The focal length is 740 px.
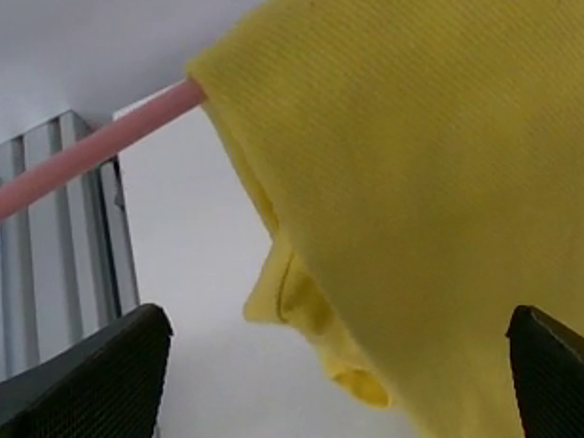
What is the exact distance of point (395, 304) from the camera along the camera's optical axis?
17.7cm

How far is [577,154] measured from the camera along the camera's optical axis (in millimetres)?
176

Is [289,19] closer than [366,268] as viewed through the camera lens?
Yes

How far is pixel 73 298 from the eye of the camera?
44.9cm

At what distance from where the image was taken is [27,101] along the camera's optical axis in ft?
1.68

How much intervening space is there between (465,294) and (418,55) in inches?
2.71

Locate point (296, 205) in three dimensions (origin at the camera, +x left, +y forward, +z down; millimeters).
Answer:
(-1, 149, -3)

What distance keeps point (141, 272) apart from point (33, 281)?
0.07 metres

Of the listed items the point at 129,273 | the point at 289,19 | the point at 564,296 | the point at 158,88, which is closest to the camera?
the point at 289,19

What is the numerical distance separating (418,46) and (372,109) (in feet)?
0.05

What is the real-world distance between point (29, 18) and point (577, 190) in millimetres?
375

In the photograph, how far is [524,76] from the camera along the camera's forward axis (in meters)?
0.16

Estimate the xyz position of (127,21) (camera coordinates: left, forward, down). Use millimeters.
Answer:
(102, 477, -124)

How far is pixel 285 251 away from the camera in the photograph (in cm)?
16.6

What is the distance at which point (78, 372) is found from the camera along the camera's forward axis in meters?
0.11

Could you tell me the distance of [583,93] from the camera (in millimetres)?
166

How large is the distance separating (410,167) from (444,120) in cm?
1.2

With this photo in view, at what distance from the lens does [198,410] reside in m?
0.38

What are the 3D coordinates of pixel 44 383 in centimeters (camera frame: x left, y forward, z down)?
(3.4, 10.3, 2.3)

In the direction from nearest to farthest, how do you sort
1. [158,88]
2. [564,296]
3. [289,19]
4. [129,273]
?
[289,19] < [564,296] < [129,273] < [158,88]

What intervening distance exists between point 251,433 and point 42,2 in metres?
0.28

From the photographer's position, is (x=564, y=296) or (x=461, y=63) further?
(x=564, y=296)

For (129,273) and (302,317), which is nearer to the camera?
(302,317)
